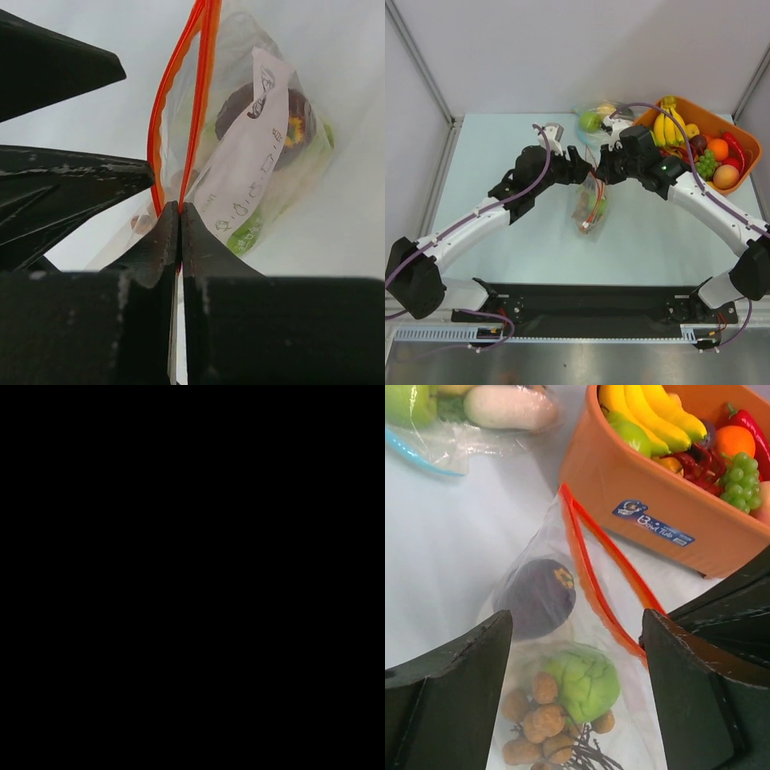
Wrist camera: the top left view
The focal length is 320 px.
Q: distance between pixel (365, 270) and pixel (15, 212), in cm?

34.0 centimetres.

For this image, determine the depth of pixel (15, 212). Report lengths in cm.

11.1 centimetres.

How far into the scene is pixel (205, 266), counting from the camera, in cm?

7.8 centimetres.

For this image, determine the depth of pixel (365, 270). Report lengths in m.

0.334 metres.

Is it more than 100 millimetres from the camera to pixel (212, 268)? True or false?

False.

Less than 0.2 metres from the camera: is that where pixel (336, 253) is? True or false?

False.

